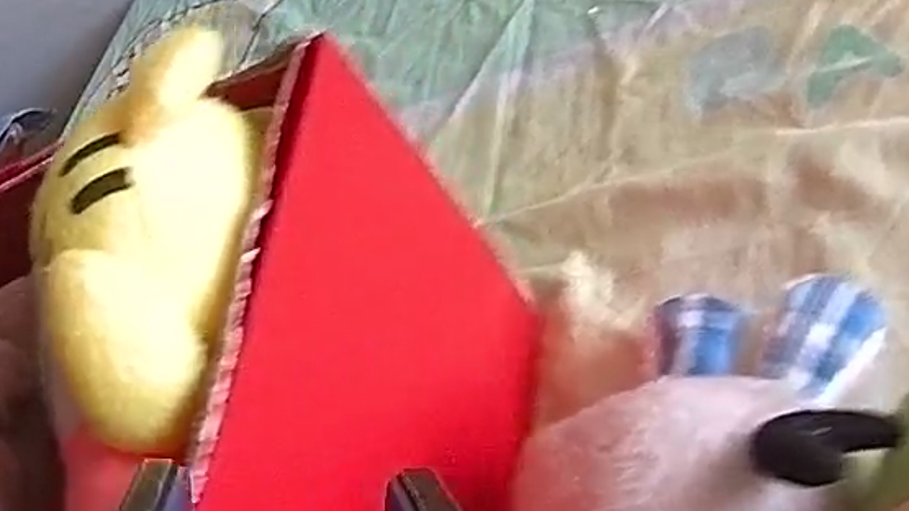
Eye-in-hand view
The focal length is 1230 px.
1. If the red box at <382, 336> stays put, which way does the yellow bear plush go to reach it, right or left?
right
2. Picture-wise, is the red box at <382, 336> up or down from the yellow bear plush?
down
